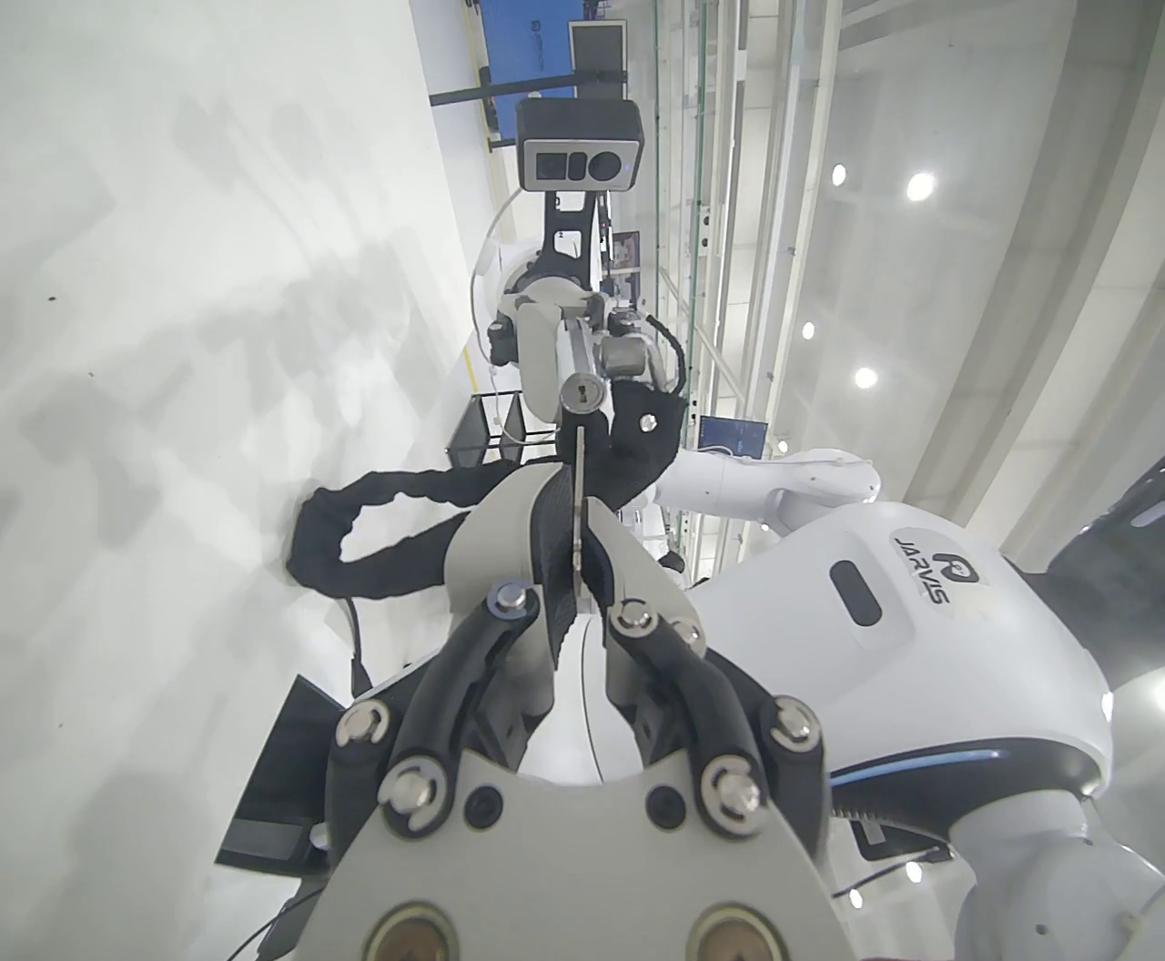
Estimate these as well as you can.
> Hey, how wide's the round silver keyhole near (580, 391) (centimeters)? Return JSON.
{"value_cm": 1.7}
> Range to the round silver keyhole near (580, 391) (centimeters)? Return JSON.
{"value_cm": 16.4}
